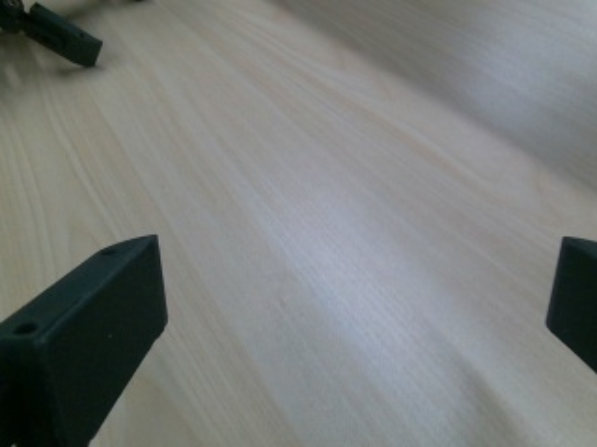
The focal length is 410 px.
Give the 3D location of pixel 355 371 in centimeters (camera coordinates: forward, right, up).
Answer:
(13.7, 2.0, -5.1)

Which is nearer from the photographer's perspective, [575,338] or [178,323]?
[575,338]

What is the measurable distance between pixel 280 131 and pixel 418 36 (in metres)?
0.118

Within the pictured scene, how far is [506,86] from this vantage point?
0.702 feet

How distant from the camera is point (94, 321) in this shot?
0.227 ft

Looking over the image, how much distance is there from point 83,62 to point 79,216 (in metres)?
0.135

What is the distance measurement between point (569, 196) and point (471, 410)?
10.4cm

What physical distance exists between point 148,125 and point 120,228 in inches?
2.79

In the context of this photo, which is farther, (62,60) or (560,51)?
(62,60)

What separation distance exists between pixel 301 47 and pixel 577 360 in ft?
0.750

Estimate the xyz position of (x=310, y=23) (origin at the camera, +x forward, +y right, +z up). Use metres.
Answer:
(0.281, 0.009, 0.140)

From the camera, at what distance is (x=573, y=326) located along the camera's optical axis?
0.085 meters

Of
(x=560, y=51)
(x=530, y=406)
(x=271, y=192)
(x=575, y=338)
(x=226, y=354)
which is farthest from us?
(x=560, y=51)

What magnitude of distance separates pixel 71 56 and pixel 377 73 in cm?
20.0

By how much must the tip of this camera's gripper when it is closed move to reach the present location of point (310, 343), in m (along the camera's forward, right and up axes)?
(0.033, -0.010, -0.035)

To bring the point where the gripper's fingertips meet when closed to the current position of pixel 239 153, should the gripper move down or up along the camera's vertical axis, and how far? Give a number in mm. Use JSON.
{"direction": "up", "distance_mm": 44}

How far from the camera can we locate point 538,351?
0.136m

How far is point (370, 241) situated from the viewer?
0.168 m

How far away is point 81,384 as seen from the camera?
0.213 feet

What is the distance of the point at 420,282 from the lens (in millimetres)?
154

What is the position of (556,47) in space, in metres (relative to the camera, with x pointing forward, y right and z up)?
(0.228, 0.151, 0.103)

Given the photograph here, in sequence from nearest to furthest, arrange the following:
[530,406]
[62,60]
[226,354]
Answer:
[530,406] < [226,354] < [62,60]

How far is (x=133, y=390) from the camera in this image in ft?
0.473

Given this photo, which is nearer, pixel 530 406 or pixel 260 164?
pixel 530 406

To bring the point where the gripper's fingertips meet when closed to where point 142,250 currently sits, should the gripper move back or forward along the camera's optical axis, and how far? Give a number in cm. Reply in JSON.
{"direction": "back", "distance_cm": 2.7}

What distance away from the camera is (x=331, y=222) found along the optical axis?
0.578 feet

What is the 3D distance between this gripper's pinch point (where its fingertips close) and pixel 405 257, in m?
0.057
